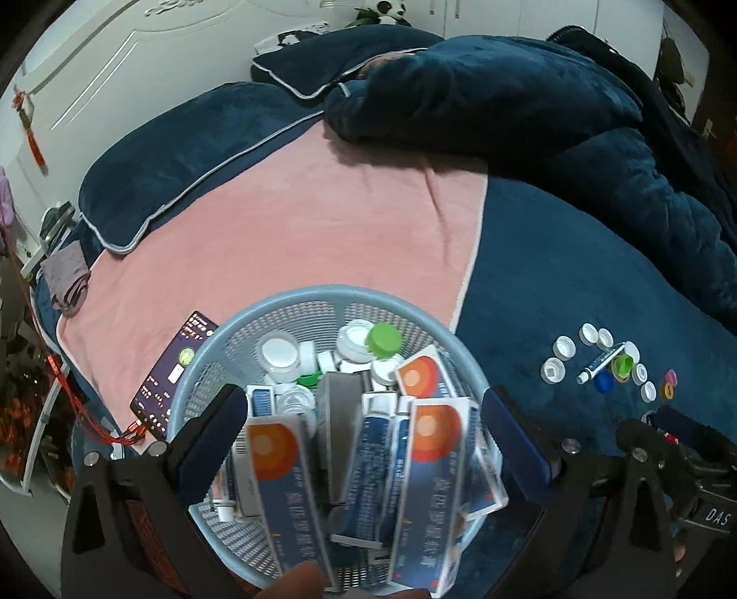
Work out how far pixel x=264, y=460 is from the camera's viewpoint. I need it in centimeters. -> 14.4 cm
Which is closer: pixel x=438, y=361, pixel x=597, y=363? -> pixel x=438, y=361
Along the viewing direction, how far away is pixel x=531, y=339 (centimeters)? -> 30.7 cm
